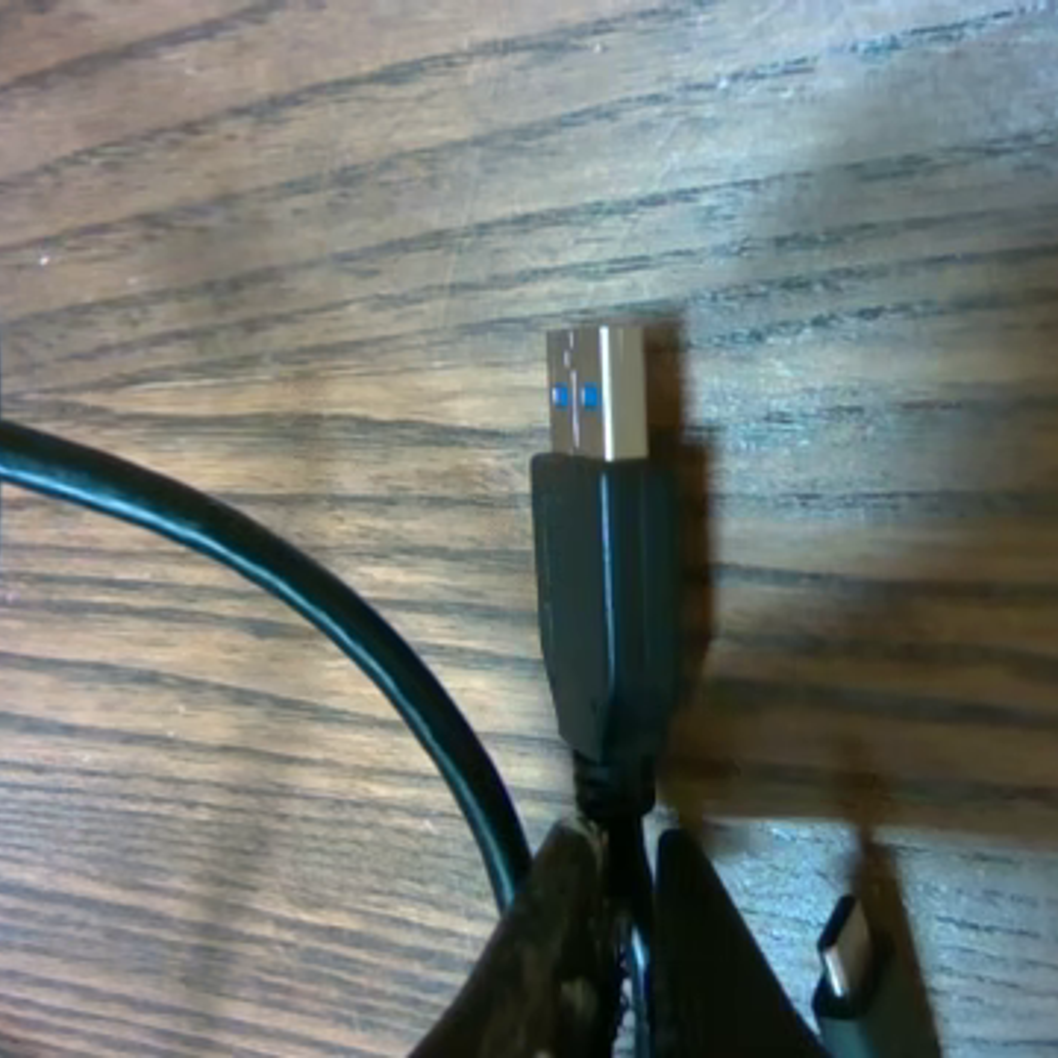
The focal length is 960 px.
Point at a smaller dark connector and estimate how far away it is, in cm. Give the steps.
Pixel: (868, 1000)
Edge pixels: (813, 1002), (913, 968)
Apparent size = √((913 - 813)² + (1002 - 968)²) = 106 px
True size ≈ 1.2 cm
Depth = focal length × true size / apparent size = 960 × 1.2 / 106 = 10.9 cm
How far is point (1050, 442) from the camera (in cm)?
8.6
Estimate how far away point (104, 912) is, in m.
0.139
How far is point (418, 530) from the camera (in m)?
0.107
